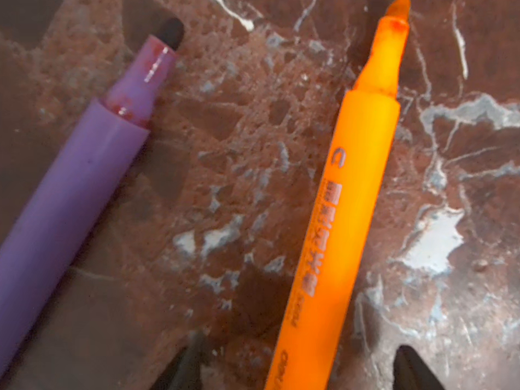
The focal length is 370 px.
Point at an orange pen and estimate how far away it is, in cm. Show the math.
Position in the image: (334, 240)
Opposite edges: (306, 234), (362, 249)
Apparent size = sqrt((362 - 306)^2 + (249 - 234)^2) = 58 px
Physical size: about 1.5 cm
Depth = focal length * physical size / apparent size = 370 * 1.5 / 58 = 9.6 cm
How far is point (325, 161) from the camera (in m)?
0.10
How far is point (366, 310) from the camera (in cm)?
10.7
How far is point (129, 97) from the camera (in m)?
0.09
